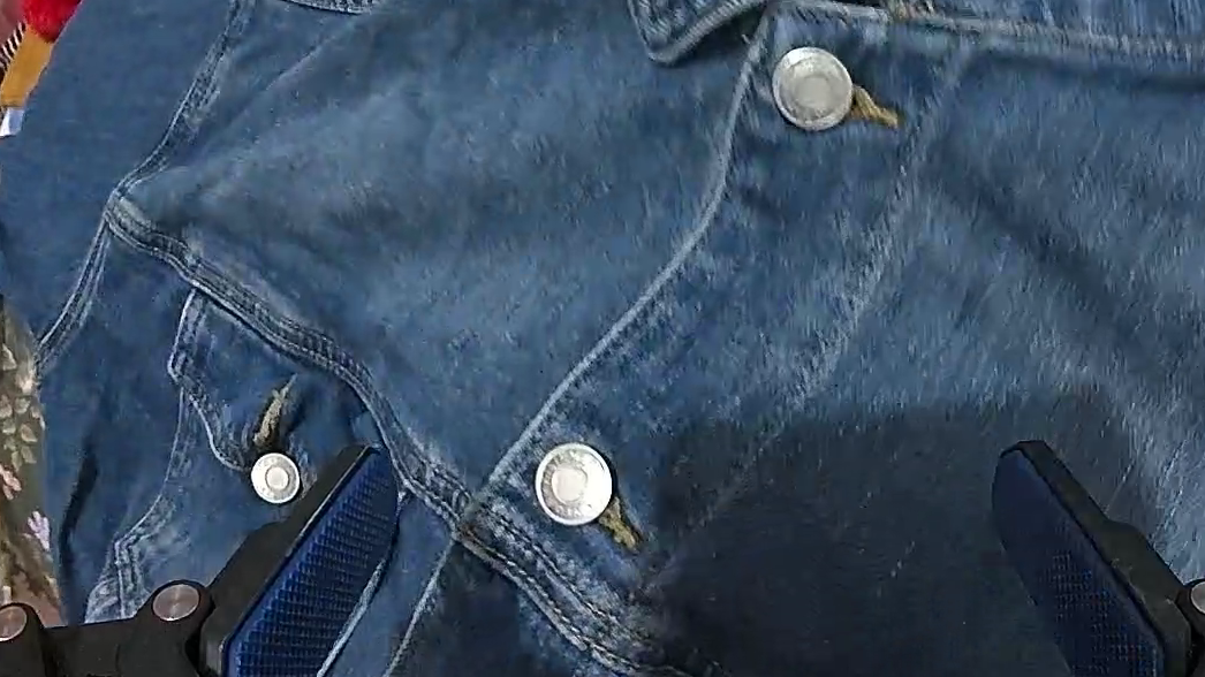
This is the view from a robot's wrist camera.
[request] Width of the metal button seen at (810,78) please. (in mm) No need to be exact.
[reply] 17 mm.
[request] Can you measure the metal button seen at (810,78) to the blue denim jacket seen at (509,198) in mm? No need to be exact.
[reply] 80 mm.
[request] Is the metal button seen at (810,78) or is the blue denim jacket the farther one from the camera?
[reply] The blue denim jacket.
